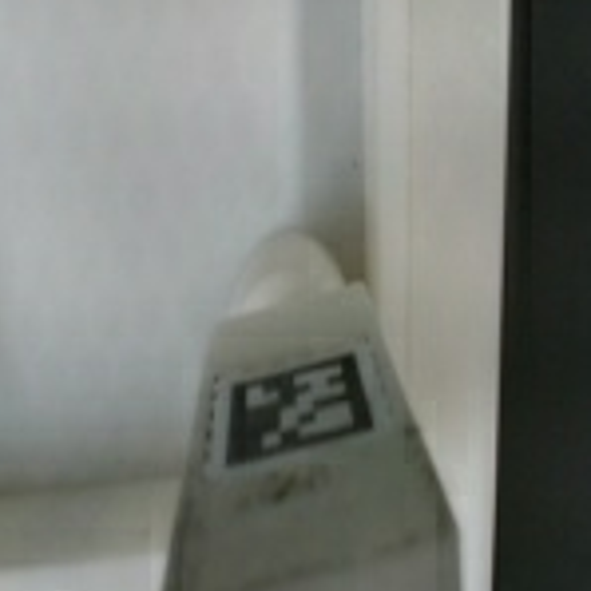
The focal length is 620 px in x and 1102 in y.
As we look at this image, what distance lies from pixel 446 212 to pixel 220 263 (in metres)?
0.06

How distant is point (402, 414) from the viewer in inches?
3.49

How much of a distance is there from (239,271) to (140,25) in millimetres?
41

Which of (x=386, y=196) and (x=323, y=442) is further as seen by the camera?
(x=386, y=196)

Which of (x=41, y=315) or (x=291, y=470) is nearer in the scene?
(x=291, y=470)

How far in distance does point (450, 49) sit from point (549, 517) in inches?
3.57

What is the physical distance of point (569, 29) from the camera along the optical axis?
15.9 centimetres

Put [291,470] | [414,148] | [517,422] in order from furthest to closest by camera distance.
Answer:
[517,422], [414,148], [291,470]

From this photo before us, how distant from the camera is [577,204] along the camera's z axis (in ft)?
0.54

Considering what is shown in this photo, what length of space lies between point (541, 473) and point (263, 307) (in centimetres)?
9.2

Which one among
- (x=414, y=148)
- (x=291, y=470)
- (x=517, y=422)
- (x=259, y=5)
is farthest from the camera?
(x=517, y=422)

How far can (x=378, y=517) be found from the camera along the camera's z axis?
0.07m

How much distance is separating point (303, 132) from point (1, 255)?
0.08 meters

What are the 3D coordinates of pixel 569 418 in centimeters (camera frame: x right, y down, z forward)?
(7.7, 1.9, 17.4)

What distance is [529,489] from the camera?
0.579 feet

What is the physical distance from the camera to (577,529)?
179mm

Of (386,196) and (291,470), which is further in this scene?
(386,196)

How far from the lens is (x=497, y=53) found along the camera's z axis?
0.13 meters

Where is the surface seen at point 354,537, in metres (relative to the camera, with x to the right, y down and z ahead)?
(0.007, 0.015, 0.069)

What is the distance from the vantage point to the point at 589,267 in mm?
168

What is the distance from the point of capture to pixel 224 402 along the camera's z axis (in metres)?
0.10

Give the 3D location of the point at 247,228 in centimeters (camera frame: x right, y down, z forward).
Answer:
(-1.2, -1.0, 16.0)

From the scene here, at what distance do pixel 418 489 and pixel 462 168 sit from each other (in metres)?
0.07
